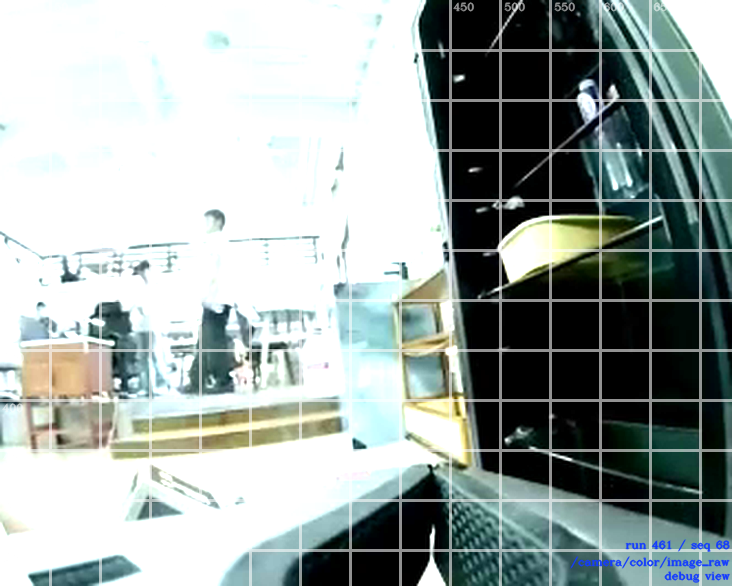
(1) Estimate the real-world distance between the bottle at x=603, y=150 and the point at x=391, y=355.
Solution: 1.34 metres
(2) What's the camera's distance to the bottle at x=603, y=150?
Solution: 0.44 metres
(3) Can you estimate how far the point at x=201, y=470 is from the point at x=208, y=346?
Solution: 1.38 metres
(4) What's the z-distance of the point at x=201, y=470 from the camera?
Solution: 1.49 metres
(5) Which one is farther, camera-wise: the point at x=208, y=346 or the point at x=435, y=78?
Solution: the point at x=208, y=346
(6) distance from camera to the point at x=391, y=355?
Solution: 1.63 metres
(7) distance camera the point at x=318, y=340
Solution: 2.59 metres
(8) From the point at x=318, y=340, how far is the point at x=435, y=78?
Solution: 2.26 metres
